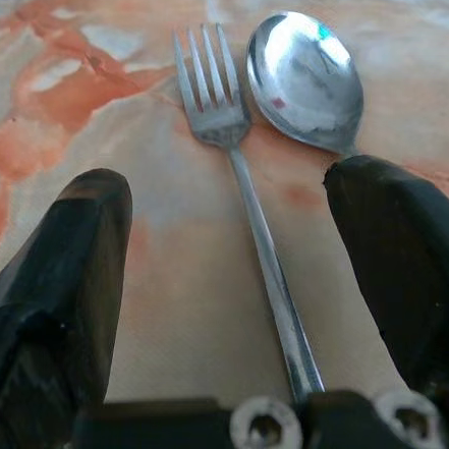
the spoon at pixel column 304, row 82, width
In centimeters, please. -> I'd put it at 4.1 cm.
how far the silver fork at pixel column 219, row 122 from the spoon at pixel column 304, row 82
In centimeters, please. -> It's about 3.3 cm.
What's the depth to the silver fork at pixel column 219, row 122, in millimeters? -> Roughly 152 mm.
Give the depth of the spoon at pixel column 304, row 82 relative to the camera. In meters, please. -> Roughly 0.138 m.
